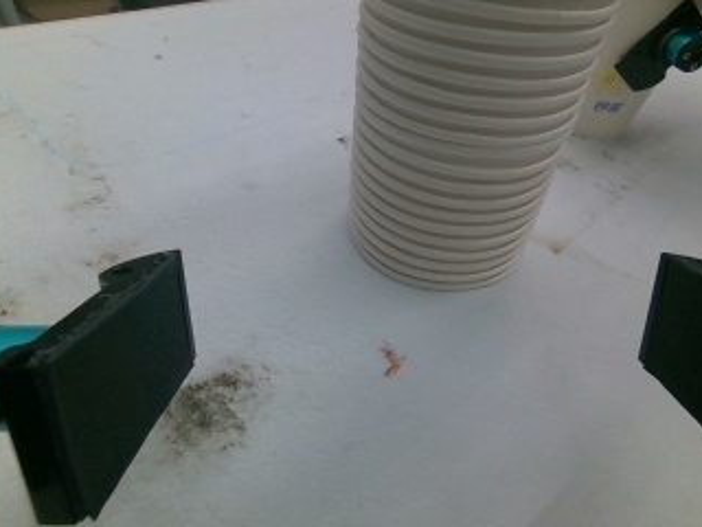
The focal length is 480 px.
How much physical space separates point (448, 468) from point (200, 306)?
9.3 centimetres

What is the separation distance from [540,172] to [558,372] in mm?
64

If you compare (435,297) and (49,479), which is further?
(435,297)

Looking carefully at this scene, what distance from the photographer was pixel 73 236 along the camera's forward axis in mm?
182

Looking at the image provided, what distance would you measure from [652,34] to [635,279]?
0.440 feet

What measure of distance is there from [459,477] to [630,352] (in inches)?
3.09

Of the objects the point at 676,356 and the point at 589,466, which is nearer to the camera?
the point at 676,356

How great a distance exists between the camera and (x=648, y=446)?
131mm

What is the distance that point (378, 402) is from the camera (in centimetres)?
13.7

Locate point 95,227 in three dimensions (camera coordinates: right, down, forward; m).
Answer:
(-0.097, -0.014, 0.186)

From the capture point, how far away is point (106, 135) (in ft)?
0.778

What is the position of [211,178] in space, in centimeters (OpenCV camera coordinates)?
(-6.2, -3.8, 21.5)

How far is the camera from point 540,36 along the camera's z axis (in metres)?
0.114

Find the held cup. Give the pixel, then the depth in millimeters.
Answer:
(610, 106), 258 millimeters

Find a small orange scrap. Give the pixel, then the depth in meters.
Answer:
(393,361), 0.148 meters

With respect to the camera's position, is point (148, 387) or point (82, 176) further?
point (82, 176)

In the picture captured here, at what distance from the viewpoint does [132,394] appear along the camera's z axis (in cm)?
7.5

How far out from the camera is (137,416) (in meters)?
0.076

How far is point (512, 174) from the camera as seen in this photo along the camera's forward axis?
0.141m
